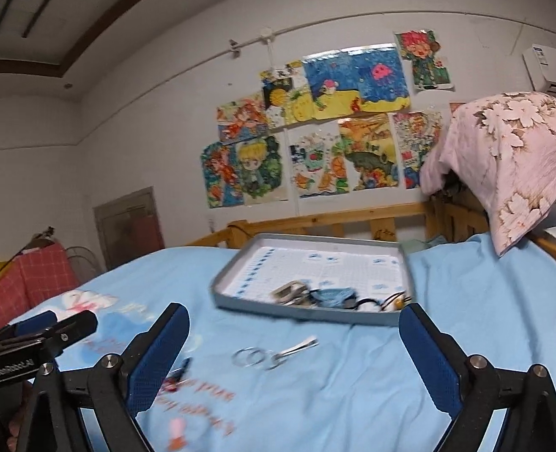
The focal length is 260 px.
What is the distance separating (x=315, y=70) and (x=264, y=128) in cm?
41.2

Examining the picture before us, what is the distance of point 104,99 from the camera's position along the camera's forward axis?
5.758ft

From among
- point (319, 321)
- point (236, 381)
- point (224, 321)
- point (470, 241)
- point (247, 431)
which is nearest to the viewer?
point (247, 431)

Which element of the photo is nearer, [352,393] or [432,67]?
[352,393]

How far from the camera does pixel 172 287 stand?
1.609ft

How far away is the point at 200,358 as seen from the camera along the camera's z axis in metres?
0.343

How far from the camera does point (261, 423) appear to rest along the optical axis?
207mm

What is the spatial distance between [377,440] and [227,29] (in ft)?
6.076

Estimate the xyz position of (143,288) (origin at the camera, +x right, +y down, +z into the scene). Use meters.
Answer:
(-0.289, 0.130, 0.496)

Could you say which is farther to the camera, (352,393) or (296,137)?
(296,137)

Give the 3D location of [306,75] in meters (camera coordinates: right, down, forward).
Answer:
(0.140, -0.780, 1.189)

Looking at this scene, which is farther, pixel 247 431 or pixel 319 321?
pixel 319 321

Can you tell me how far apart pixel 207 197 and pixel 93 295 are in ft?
3.582

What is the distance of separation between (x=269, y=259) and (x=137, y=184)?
1595 mm

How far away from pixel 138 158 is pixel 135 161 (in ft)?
0.150

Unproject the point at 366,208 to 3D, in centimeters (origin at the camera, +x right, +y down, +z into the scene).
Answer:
(42.6, -8.4, 120.4)

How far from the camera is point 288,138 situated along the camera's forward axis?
128.8 centimetres

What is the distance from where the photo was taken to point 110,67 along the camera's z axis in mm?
1651

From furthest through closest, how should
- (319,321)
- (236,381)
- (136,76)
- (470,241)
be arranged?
(136,76) > (470,241) > (319,321) > (236,381)

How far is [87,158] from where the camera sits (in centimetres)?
194.9

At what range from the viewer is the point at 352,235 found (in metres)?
1.241

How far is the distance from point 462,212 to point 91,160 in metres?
2.737

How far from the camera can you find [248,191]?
4.665 ft
